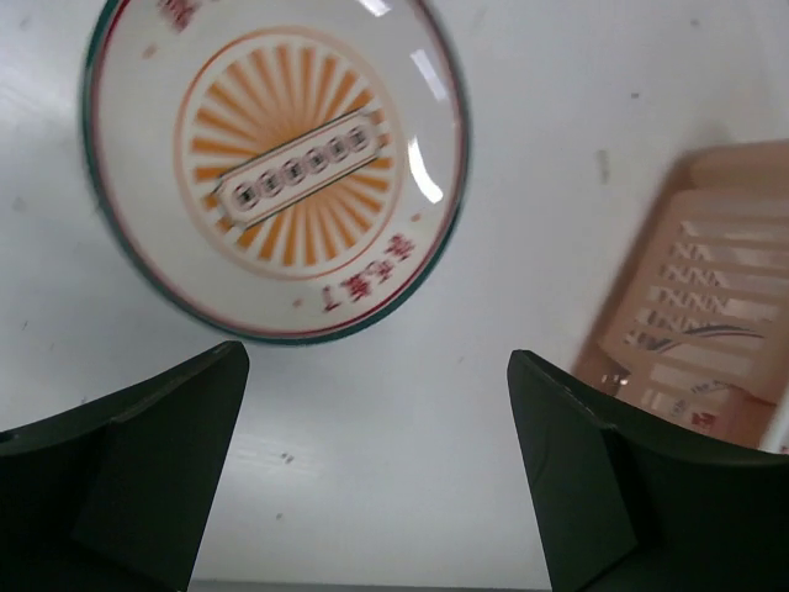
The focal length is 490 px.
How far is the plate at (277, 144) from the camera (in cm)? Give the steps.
Actual span ≈ 19.6 cm
Edge pixels: (90, 172), (465, 172)
Apparent span = 465 - 90 = 375 px
Distance from the camera = focal length * actual span / apparent span = 490 * 19.6 / 375 = 25.6 cm
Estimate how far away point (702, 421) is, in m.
0.331
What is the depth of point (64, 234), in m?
0.203
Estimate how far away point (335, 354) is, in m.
0.296
